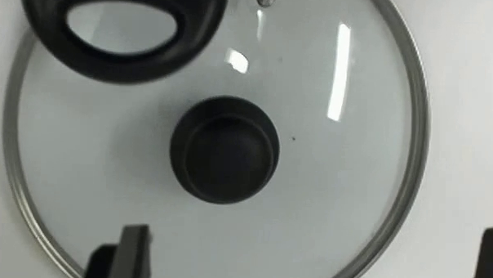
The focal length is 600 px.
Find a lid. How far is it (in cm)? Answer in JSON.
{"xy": [253, 154], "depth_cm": 32.3}
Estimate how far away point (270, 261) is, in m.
0.382
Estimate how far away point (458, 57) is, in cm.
35.2
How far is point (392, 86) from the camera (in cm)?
35.5
